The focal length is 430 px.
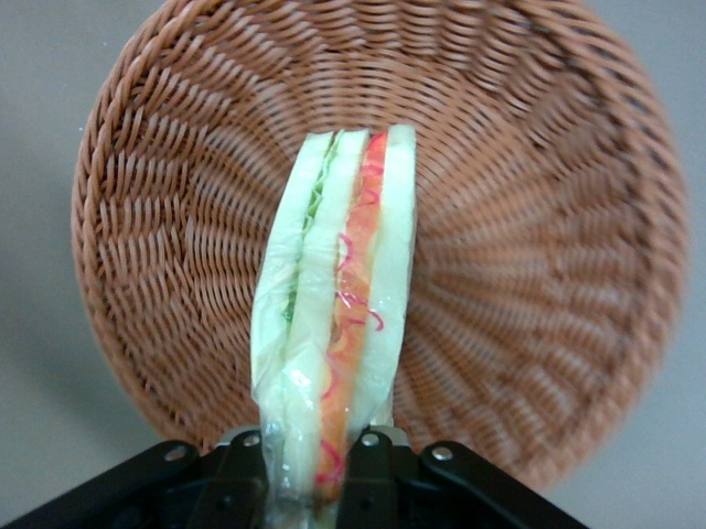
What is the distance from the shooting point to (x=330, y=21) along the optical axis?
0.673 ft

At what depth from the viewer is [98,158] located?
8.26 inches

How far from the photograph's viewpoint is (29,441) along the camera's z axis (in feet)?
1.062

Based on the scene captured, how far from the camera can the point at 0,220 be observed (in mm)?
284

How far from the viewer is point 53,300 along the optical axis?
29.2 cm

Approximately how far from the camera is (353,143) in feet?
0.575

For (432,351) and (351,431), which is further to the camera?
(432,351)

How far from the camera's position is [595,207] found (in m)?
0.204

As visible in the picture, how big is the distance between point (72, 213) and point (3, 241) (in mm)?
112

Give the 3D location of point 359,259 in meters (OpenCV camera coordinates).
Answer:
(0.001, -0.004, 0.148)

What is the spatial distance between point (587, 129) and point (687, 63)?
7.3cm

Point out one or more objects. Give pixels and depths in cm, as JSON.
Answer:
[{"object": "basket", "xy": [530, 220], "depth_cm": 22.5}, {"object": "sandwich", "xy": [337, 320], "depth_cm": 13.8}]

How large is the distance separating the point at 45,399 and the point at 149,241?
0.169 m

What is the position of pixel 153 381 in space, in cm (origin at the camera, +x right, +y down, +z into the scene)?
(-11.6, 6.4, 24.3)

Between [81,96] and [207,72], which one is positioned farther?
[81,96]

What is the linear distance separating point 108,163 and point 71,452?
236 mm

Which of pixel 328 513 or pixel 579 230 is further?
pixel 579 230

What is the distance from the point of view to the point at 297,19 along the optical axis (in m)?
0.202
